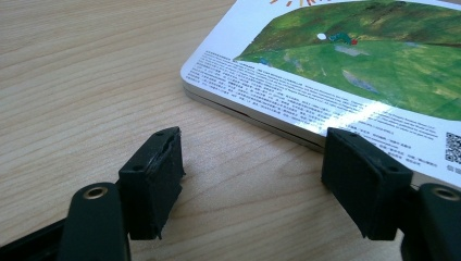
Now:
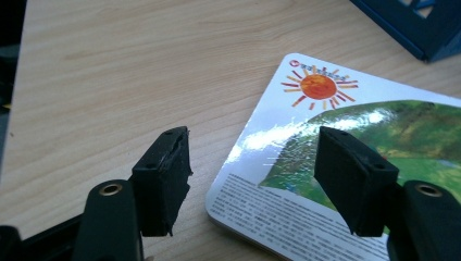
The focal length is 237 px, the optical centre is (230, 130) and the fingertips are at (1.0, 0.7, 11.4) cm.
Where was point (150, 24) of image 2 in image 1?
out of view
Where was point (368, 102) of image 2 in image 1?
[342, 1]
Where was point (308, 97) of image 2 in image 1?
out of view
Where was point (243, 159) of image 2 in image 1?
[220, 39]
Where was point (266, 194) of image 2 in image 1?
[241, 66]
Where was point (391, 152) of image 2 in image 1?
[362, 37]
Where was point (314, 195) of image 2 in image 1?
[286, 66]
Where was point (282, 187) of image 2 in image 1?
[256, 61]
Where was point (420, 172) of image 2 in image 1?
[386, 50]
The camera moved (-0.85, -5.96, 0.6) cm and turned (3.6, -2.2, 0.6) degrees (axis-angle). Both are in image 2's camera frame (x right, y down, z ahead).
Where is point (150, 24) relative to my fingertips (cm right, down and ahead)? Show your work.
Same point in image 1: out of view, so can't triangulate
Depth ≈ 22.1 cm
Right of the camera = (x - centre x) * depth / focal length = (150 - 230) * 22.1 / 237 = -7.5 cm
Down from the camera = (y - centre y) * depth / focal length = (24 - 130) * 22.1 / 237 = -9.9 cm
Offset = (right, down, depth) - fingertips = (-7.5, -9.9, 22.1) - (1.0, 0.7, 11.4) = (-8.5, -10.6, 10.7) cm
Between the fingers? no
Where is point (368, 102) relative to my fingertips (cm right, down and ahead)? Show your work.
Same point in image 1: (342, 1)
Lens distortion: small
Without the rotation = (342, 1) rotated by (-3.6, 2.2, -0.6) degrees = (348, 16)
Parallax in y = 16 - 102 = -86 px
Pixels from centre = 16 - 130 = -114 px
Depth = (focal length * move down - pixels from centre * move ahead) / parallax = (237 * (-5.96) - (-114) * 0.6) / (-86) = (-1412.52 - (-68.4)) / (-86) = -1344.12 / (-86) = 15.6 cm
Right of the camera = (x - centre x) * depth / focal length = (368 - 230) * 15.6 / 237 = 9.1 cm
Down from the camera = (y - centre y) * depth / focal length = (102 - 130) * 15.6 / 237 = -1.8 cm
Offset = (right, down, depth) - fingertips = (9.1, -1.8, 15.6) - (1.0, 0.7, 11.4) = (8.1, -2.5, 4.2) cm
Between the fingers? no
